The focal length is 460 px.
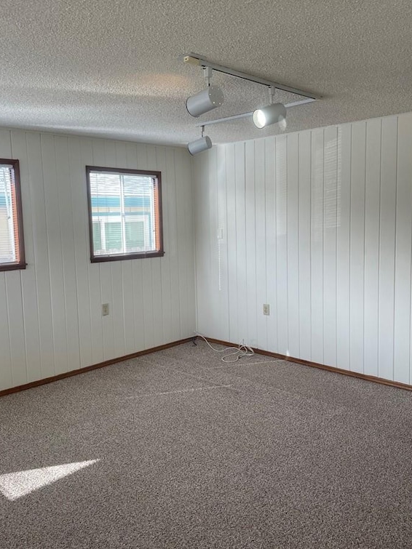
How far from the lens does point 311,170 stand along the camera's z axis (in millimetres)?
4191

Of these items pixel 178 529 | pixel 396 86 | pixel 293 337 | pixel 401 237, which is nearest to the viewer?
pixel 178 529

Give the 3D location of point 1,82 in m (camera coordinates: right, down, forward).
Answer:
(-1.12, -1.06, 2.51)

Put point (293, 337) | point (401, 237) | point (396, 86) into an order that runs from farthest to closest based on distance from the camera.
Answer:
point (293, 337)
point (401, 237)
point (396, 86)

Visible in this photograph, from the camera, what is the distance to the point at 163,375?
4274 mm

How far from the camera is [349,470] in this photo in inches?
104

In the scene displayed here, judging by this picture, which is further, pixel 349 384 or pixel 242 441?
pixel 349 384

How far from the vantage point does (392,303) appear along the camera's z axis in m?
3.82

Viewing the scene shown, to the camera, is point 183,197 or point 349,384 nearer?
point 349,384

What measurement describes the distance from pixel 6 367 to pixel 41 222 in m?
1.27

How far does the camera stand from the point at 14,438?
10.1 feet

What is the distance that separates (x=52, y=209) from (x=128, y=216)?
2.80ft

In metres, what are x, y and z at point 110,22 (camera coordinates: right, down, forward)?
(-0.37, -0.98, 1.77)

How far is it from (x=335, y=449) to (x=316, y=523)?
728mm

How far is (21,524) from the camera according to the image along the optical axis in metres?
2.25

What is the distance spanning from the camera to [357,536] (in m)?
2.13

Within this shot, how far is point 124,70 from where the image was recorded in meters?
2.37

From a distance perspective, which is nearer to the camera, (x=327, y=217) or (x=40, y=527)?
(x=40, y=527)

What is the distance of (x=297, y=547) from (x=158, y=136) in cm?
347

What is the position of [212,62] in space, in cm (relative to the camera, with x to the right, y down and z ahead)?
(3, -105, 227)

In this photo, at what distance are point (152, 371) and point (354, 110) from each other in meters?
2.84

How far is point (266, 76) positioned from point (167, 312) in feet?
10.1

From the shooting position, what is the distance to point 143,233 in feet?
16.0
